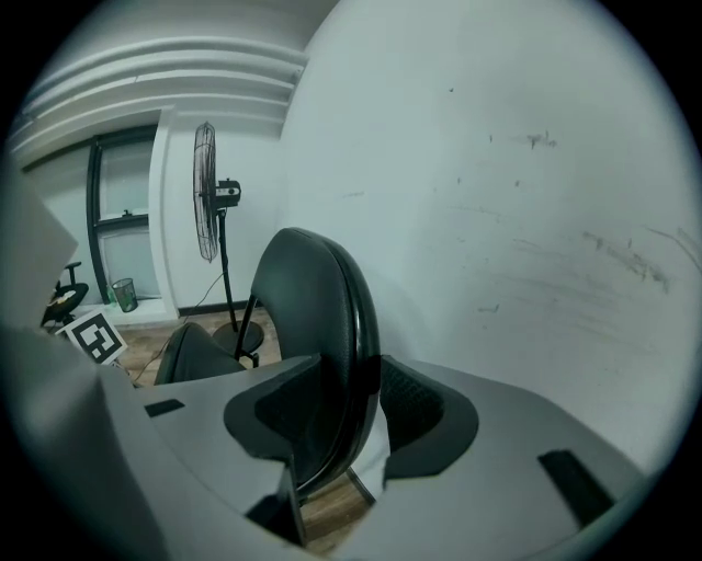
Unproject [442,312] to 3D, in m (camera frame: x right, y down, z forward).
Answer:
(0.109, 0.040, 0.180)

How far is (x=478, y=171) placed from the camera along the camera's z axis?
12.8 cm

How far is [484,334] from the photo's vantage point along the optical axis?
140mm

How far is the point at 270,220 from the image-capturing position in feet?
4.20

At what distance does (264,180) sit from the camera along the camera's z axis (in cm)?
114.3

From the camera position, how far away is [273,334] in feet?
4.12

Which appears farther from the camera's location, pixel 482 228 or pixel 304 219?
pixel 304 219

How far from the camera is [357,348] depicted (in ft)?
0.35

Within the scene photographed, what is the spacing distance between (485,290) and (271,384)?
0.19 meters

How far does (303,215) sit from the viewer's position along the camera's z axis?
0.57 meters

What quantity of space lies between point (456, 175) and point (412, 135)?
10.0 cm

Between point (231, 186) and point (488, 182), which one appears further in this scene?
point (231, 186)

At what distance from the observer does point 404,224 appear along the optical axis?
219mm

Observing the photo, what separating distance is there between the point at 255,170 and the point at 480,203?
5.018 ft

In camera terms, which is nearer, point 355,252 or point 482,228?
point 482,228

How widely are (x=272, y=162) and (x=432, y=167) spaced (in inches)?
57.53

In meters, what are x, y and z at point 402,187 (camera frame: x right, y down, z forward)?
(0.073, -0.131, 0.214)
